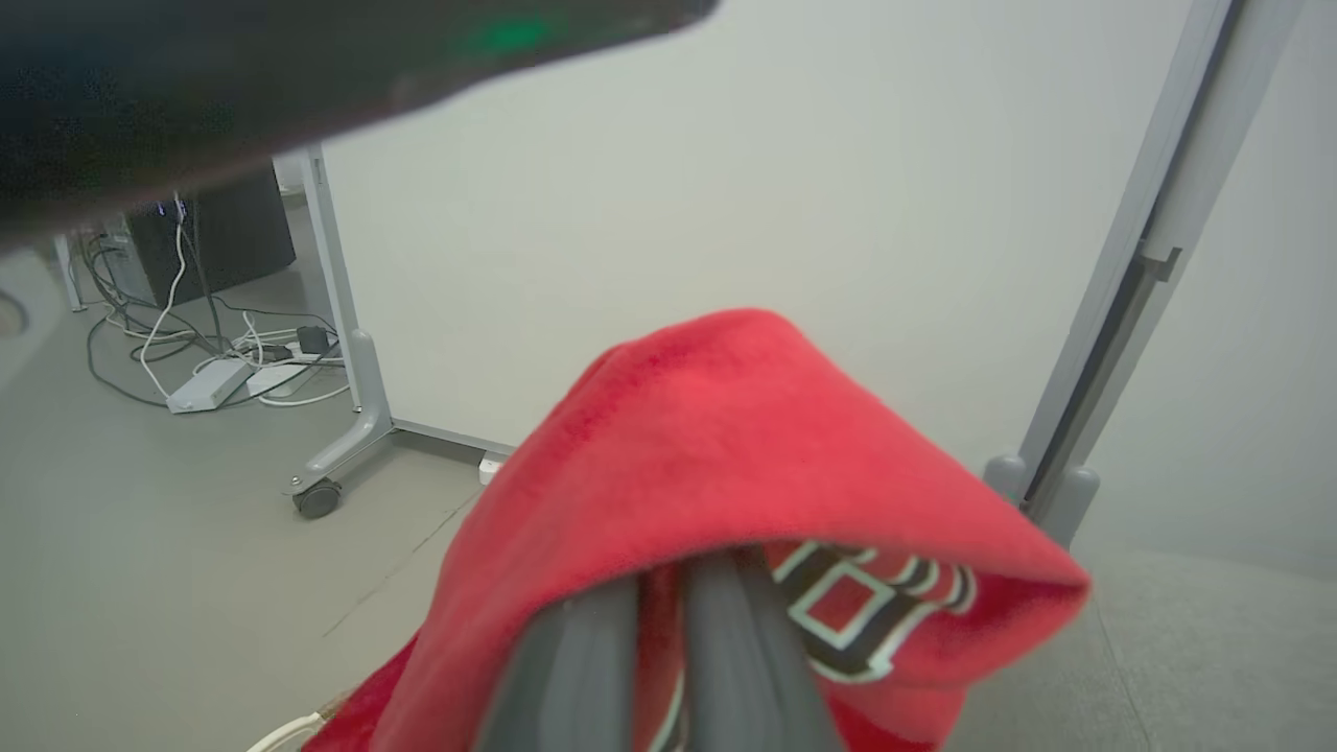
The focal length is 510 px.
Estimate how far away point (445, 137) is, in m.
0.652
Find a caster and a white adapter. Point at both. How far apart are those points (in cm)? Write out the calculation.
Caster: pixel (318, 499), depth: about 78.4 cm
White adapter: pixel (202, 395), depth: about 105.1 cm
Gap across the image: about 46.4 cm
Depth gap = 105.1 - 78.4 = 26.7 cm
Straight-line distance = sqrt(gap across the image^2 + depth gap^2) = sqrt(46.4^2 + 26.7^2) = 53.5 cm
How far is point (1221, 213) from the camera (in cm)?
44.8
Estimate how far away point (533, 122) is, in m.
0.610
